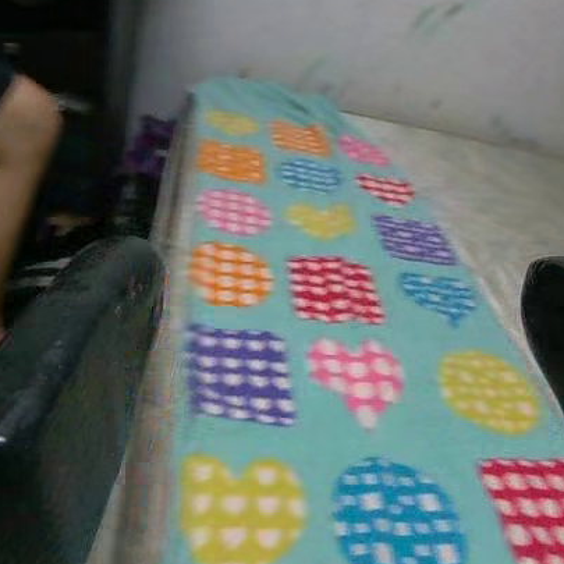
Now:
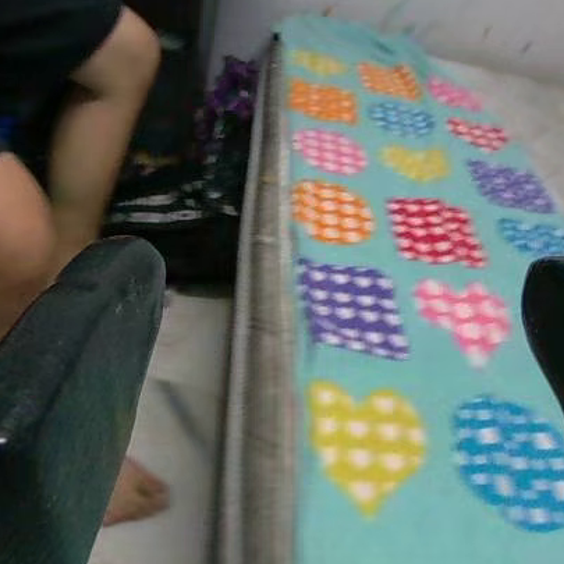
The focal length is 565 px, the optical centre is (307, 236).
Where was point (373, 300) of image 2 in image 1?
[264, 364]
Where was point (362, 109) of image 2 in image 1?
[271, 167]
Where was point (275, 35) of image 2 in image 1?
[189, 96]
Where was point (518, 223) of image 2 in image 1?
[420, 277]
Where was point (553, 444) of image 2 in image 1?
[440, 506]
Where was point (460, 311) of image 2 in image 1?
[353, 370]
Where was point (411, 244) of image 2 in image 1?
[309, 303]
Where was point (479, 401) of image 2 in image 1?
[366, 465]
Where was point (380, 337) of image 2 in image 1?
[267, 403]
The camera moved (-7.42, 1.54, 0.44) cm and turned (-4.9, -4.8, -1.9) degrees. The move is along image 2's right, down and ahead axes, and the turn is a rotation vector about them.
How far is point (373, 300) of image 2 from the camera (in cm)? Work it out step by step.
Same point in image 1: (264, 364)
Lens distortion: small
Without the rotation = (264, 364) rotated by (4.9, 4.8, 1.9) degrees = (308, 313)
Parallax in x = 308 - 373 = -65 px
Pixels from centre = 308 - 307 = 1 px
Depth = (focal length * move right - pixels from centre * move ahead) / parallax = (565 * (-7.42) - 1 * 0.44) / (-65) = (-4192.3 - 0.44) / (-65) = -4192.74 / (-65) = 64.5 cm
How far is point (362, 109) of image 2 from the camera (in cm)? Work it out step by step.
Same point in image 1: (271, 167)
Lens distortion: small
Without the rotation = (271, 167) rotated by (4.9, 4.8, 1.9) degrees = (321, 117)
Parallax in x = 321 - 362 = -41 px
Pixels from centre = 321 - 307 = 14 px
Depth = (focal length * move right - pixels from centre * move ahead) / parallax = (565 * (-7.42) - 14 * 0.44) / (-41) = (-4192.3 - 6.16) / (-41) = -4198.46 / (-41) = 102.4 cm
